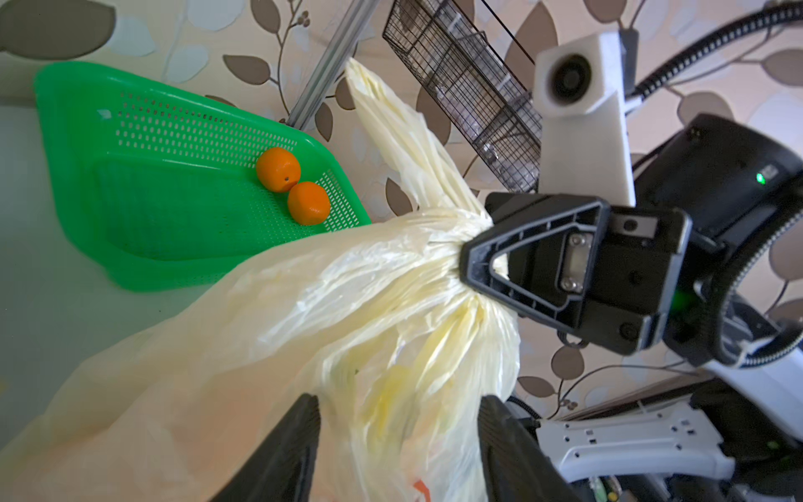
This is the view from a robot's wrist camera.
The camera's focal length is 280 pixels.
The green basket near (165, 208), relative to the gripper: left side or right side? Use a full sentence.
=> For alignment with the green basket, the direction of travel is left.
If we only count the gripper's forward direction, how far is the green basket from the fingertips? Report lengths in centimetres. Use a full sentence.
=> The gripper's remaining advance to be level with the green basket is 30 cm.
